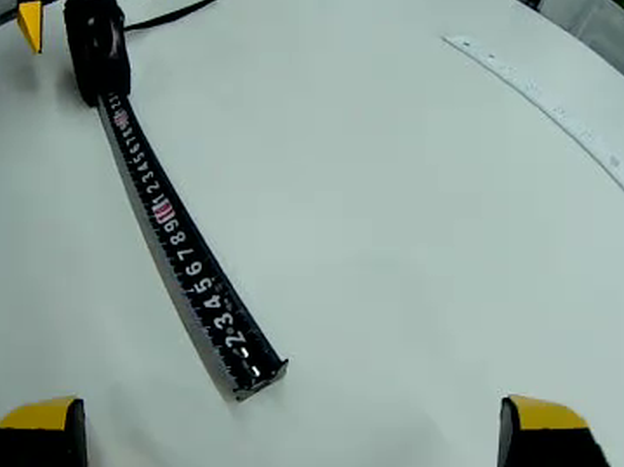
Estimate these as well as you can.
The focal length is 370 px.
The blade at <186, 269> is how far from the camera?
About 163 millimeters.
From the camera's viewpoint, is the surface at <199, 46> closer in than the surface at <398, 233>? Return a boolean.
False
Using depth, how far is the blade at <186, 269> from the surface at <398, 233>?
About 117 millimeters.
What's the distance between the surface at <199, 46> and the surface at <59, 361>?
About 299 millimeters.
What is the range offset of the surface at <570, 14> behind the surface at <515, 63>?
About 2884 millimeters.
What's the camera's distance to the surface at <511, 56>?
About 417 millimeters.
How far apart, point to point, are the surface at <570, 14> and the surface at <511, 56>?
About 5002 millimeters.
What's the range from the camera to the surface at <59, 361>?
About 136 millimeters.
